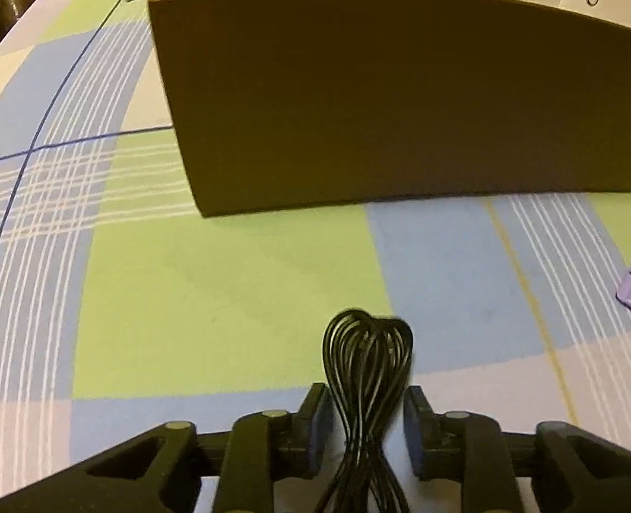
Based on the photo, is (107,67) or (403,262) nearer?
(403,262)

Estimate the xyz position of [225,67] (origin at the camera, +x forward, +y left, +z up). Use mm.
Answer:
(143, 33, 67)

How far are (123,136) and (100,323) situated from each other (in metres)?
0.128

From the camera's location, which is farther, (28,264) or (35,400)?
(28,264)

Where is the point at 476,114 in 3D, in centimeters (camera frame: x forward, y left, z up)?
(17.3, -6.8, 6.2)

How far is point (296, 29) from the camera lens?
0.134 m

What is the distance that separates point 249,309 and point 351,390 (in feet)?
0.202

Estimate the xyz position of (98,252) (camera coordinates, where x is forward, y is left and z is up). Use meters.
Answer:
(0.200, 0.108, 0.003)

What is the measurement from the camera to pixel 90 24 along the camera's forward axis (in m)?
0.348

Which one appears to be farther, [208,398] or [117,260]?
[117,260]

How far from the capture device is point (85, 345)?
0.563ft

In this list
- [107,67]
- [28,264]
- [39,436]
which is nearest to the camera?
[39,436]

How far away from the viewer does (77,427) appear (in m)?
0.150

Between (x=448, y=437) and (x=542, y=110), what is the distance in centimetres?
15.3

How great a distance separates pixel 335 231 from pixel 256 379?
0.080 meters

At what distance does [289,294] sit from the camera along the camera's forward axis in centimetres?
18.8

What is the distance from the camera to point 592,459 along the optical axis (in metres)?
0.068

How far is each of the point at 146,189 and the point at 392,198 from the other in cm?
13.0

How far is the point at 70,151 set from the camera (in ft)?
0.799

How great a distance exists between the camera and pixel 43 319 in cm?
17.8

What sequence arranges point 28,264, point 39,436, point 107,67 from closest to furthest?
1. point 39,436
2. point 28,264
3. point 107,67

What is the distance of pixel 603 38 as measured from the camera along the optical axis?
13.5 cm

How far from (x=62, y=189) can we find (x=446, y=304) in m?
0.219
